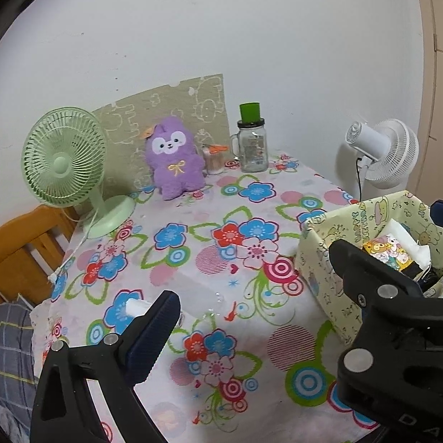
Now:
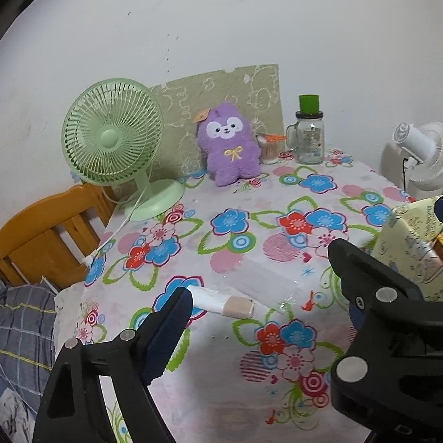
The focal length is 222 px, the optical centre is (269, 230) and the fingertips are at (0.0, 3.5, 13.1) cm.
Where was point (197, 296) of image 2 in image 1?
[136, 309]
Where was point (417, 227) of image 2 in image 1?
[342, 235]
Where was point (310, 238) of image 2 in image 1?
[240, 249]
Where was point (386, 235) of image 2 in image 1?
[303, 246]
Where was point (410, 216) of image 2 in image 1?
[329, 225]
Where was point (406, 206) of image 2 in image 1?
[324, 215]
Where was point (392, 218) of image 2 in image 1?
[304, 229]
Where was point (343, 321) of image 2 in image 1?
[262, 331]
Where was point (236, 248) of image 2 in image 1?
[172, 262]
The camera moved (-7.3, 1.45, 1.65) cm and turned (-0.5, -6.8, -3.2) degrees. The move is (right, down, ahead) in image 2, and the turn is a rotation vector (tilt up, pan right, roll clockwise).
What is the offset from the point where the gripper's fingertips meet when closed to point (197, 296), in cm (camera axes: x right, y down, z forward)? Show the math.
In image 1: (136, 309)
Lens distortion: too large to triangulate
Depth by eye ≈ 26.8 cm
Right of the camera ≈ -9.3 cm
Down from the camera ≈ 8.7 cm
Offset = (right, down, depth) − fingertips = (-9.3, 8.7, 26.8) − (0.0, 3.5, 13.1) = (-9.3, 5.2, 13.7) cm
Between the fingers? no
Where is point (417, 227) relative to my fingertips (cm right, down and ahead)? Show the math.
In image 1: (342, 235)
Lens distortion: too large to triangulate
Depth by eye ≈ 25.7 cm
Right of the camera ≈ 20.4 cm
Down from the camera ≈ -0.3 cm
Offset = (right, down, depth) − fingertips = (20.4, -0.3, 25.7) − (0.0, 3.5, 13.1) = (20.4, -3.8, 12.6) cm
Between the fingers? no
